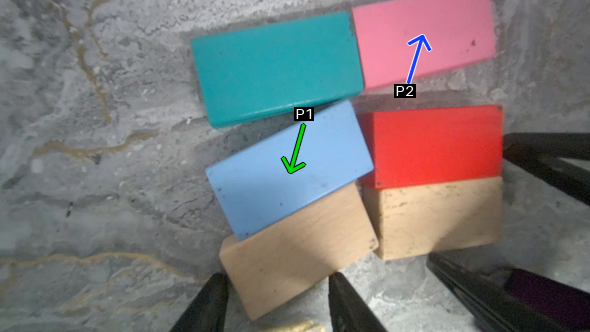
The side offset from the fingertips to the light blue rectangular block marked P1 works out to 0.4 cm to the right.
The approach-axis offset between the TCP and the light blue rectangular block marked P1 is 1.0 cm.
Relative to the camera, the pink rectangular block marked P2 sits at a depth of 8.5 cm.
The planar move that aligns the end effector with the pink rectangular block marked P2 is 5.6 cm to the right and 9.1 cm up.
